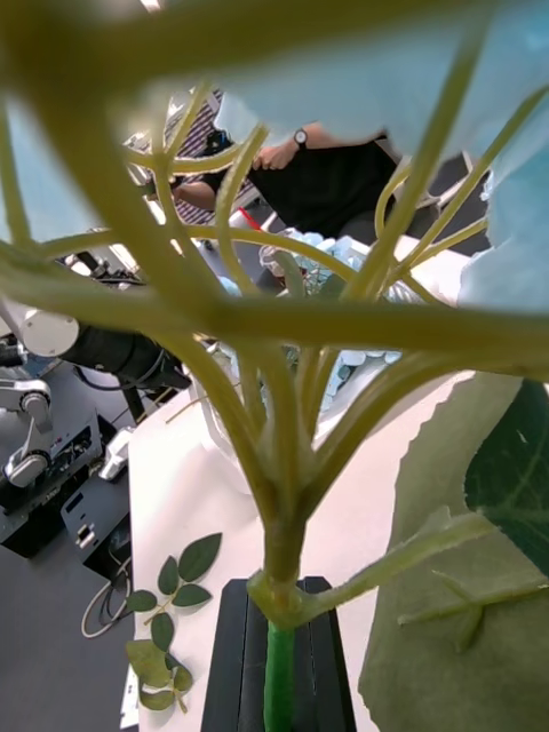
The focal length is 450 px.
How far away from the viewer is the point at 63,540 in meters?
2.259

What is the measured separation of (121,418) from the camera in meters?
2.703

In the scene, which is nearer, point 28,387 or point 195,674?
point 195,674

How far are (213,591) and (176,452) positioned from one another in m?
0.318

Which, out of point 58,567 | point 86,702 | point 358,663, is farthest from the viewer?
point 58,567

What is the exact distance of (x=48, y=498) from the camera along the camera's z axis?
2279 mm

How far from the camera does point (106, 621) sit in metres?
1.715

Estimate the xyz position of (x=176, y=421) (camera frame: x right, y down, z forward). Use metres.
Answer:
(-0.188, 0.110, 0.918)

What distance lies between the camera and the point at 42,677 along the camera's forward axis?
169.4 centimetres

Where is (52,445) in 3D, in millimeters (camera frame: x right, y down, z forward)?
(-1237, 445, 2554)

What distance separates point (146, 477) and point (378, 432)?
454 millimetres

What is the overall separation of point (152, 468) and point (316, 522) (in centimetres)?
39.9

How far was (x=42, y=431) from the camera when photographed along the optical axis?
7.613ft

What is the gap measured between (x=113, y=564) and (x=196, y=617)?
5.066 feet

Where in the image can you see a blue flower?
(378, 103)

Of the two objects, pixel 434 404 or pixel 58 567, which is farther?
pixel 58 567

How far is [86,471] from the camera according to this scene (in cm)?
232.5

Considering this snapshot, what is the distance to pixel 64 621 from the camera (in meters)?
1.844
